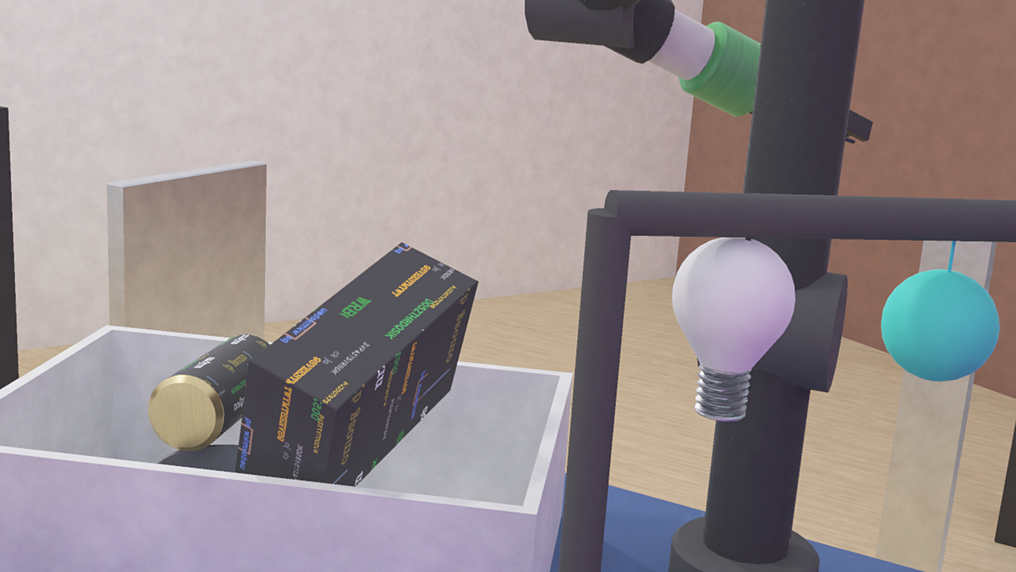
Input: Which of these is closer to the viewer: the can at (x=204, y=395) or the bulb at (x=731, y=317)? Reply in plain English.
Output: The bulb is closest.
Input: What is the distance between the camera and the point at (x=10, y=226)? Answer in m. Reply in plain English.
Output: I'd estimate 1.361 m.
Input: Find the depth of the ball at (x=940, y=325). Answer in m. Reply in plain English.
Output: I'd say 0.592 m.
Input: Estimate the distance between the camera and the box at (x=355, y=372). Answer in m. Reply in plain English.
Output: 0.724 m from the camera.
Input: How far back from the lens is the point at (x=831, y=454)? Answer in m. Reply in plain English.
Output: I'd estimate 3.491 m.
